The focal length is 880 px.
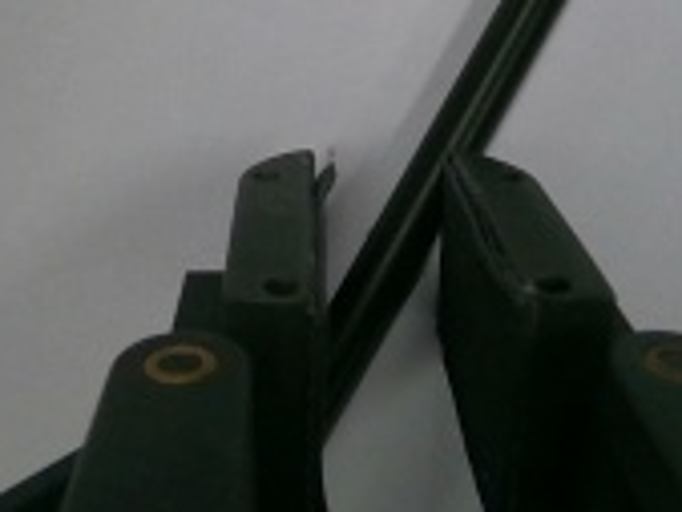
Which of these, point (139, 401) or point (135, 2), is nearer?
point (139, 401)

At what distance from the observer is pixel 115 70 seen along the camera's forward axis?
0.367 feet

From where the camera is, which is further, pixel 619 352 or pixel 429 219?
pixel 429 219

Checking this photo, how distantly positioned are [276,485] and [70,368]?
4.1 cm

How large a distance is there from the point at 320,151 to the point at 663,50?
48 mm

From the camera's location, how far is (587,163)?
11.6cm

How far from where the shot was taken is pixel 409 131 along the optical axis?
0.11 metres

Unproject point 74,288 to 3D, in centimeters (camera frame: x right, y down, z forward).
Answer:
(-3.4, 0.4, 10.9)

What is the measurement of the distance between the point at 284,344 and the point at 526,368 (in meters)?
0.02

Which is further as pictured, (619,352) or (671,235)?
(671,235)

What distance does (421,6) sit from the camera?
116 mm

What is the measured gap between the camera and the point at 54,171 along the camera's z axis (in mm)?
110

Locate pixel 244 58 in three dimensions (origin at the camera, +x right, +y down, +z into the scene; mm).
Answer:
(-13, -26, 113)

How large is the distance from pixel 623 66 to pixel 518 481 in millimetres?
63

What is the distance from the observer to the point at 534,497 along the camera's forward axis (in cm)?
7.9

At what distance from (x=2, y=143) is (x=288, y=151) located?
3.7 centimetres

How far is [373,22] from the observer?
0.378 feet

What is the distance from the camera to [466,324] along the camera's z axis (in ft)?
0.28

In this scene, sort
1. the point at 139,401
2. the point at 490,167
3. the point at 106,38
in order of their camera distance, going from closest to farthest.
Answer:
the point at 139,401 < the point at 490,167 < the point at 106,38

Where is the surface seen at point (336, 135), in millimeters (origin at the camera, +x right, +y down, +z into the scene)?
(-1, -16, 113)

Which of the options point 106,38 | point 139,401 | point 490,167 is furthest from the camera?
point 106,38

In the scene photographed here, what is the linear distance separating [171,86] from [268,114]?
0.01 meters

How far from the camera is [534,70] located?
0.381 feet
